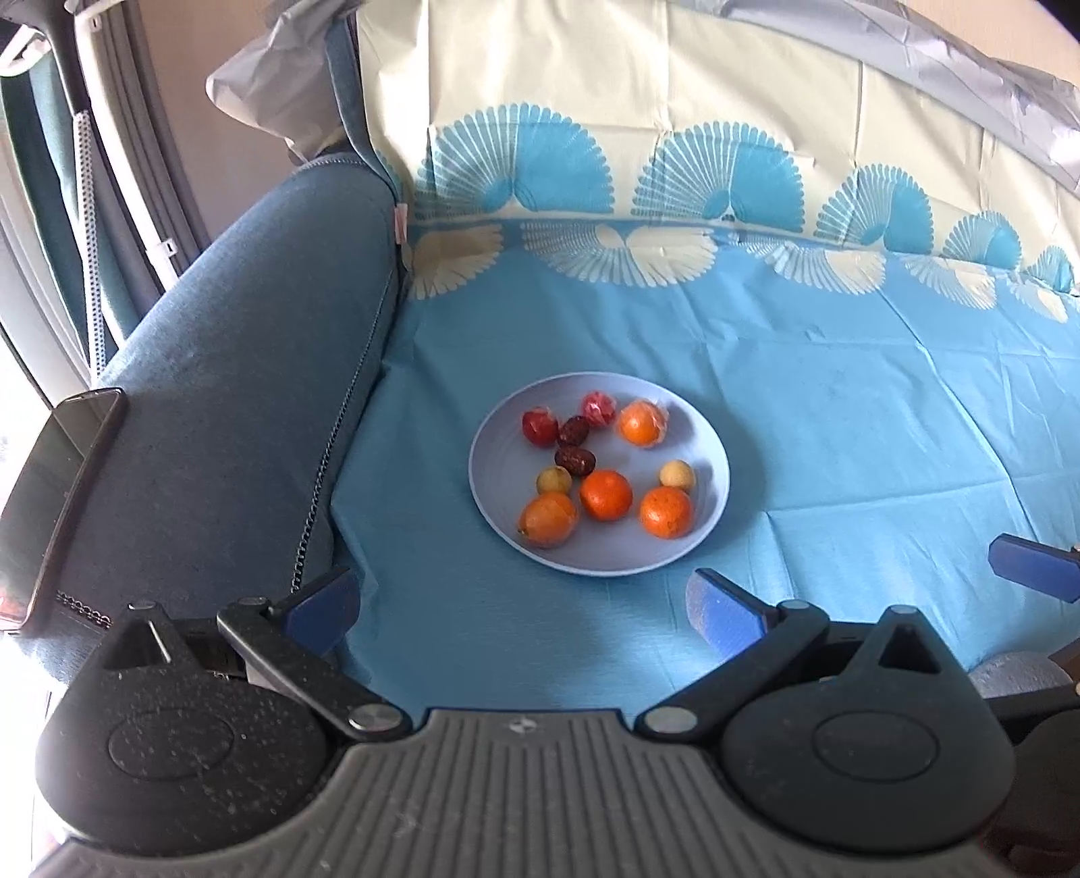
In three-dimensional space, how far apart are the blue cloth at pixel column 898, row 425 and the plate at pixel column 504, row 461 (cm)?

39.9cm

narrower than 10cm, the plate at pixel column 504, row 461? Return a boolean.

False

